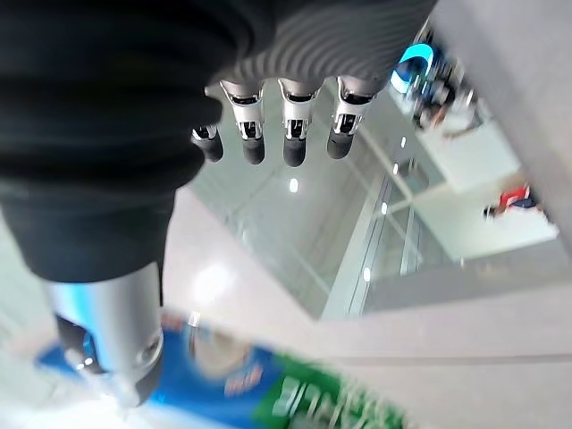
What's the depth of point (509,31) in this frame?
around 356 mm
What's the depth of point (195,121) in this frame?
around 67 mm
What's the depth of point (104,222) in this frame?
around 62 mm
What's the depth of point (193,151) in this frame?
around 73 mm
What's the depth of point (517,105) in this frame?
around 398 mm
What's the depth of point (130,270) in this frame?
around 71 mm
